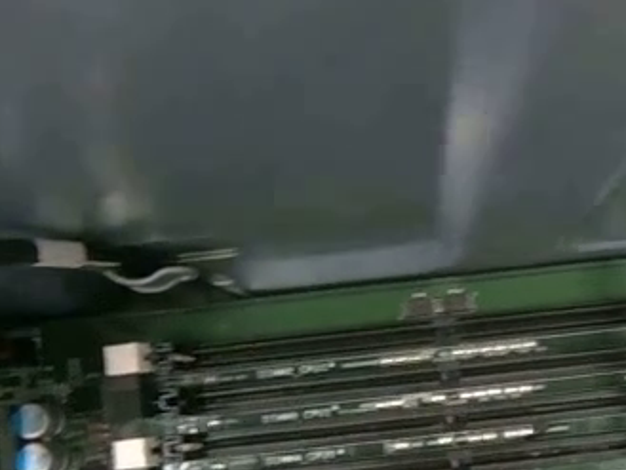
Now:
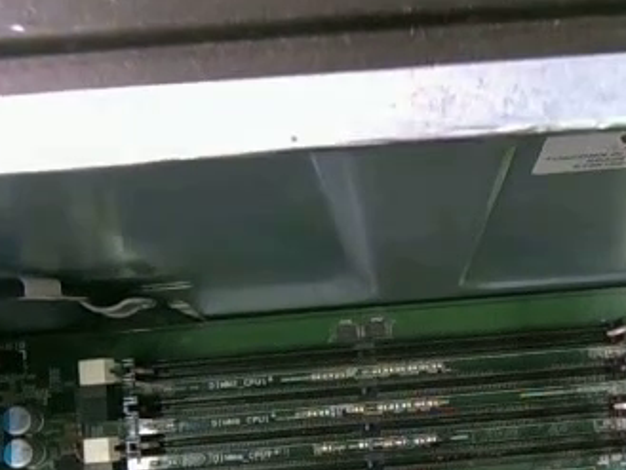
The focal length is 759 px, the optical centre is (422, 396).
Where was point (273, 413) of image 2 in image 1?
[335, 405]
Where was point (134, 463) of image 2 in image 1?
[172, 468]
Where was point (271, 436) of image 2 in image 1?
[333, 433]
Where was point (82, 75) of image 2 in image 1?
out of view
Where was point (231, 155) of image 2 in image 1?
out of view
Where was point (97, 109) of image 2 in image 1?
out of view
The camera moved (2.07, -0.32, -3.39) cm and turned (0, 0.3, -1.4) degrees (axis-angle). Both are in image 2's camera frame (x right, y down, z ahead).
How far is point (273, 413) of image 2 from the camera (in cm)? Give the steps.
In image 1: (335, 405)
Lens distortion: small
Corrected for the turn = (335, 405) rotated by (0, -0.3, 1.4) degrees = (331, 403)
Parallax in x = 331 − 273 = 58 px
Pixels from centre = 331 − 422 = -91 px
Depth = (focal length × move right − pixels from centre × move ahead) ÷ parallax = (759 × 2.07 − (-91) × (-3.39)) ÷ 58 = (1571.13 − 308.49) ÷ 58 = 1262.64 ÷ 58 = 21.8 cm
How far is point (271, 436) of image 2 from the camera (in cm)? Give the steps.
In image 1: (333, 433)
Lens distortion: small
Corrected for the turn = (333, 433) rotated by (0, -0.3, 1.4) degrees = (328, 431)
Parallax in x = 328 − 271 = 57 px
Pixels from centre = 328 − 422 = -94 px
Depth = (focal length × move right − pixels from centre × move ahead) ÷ parallax = (759 × 2.07 − (-94) × (-3.39)) ÷ 57 = (1571.13 − 318.66) ÷ 57 = 1252.47 ÷ 57 = 22.0 cm
